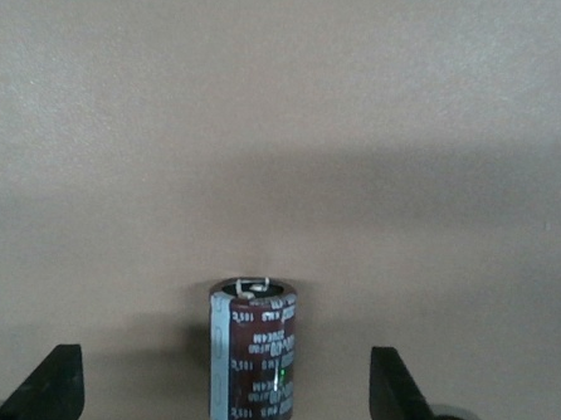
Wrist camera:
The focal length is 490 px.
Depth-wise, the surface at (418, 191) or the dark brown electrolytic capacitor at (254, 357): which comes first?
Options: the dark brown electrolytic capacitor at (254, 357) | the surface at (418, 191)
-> the dark brown electrolytic capacitor at (254, 357)
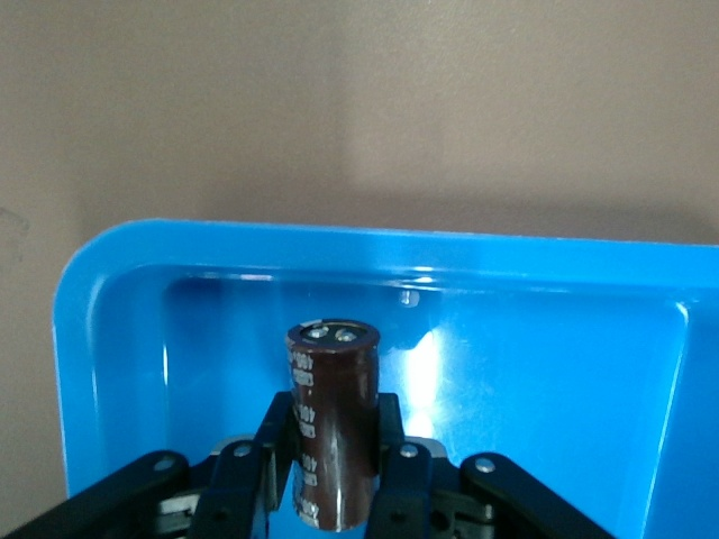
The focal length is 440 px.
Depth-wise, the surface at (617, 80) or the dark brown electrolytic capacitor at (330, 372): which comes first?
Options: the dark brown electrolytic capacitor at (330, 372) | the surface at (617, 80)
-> the dark brown electrolytic capacitor at (330, 372)
